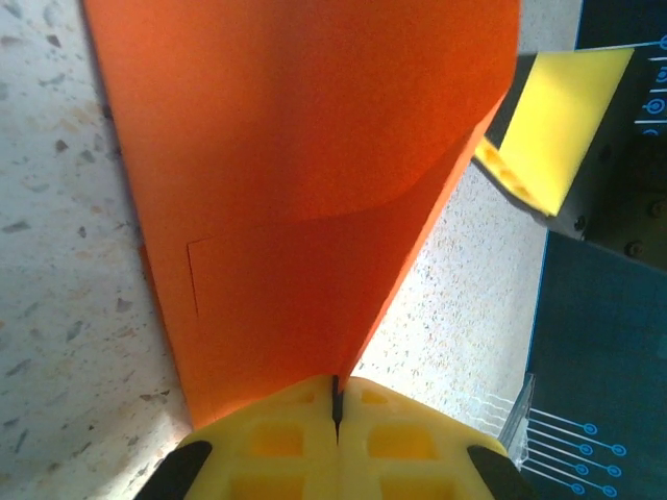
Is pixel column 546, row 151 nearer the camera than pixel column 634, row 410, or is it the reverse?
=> pixel column 546, row 151
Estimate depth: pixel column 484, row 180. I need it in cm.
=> 25.7
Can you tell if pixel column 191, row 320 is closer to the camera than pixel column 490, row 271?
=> Yes
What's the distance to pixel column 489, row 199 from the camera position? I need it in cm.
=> 27.3
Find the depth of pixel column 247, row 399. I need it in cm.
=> 9.8
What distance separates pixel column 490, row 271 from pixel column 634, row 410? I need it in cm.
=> 46.9
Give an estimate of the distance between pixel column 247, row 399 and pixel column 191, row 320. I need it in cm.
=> 2.6
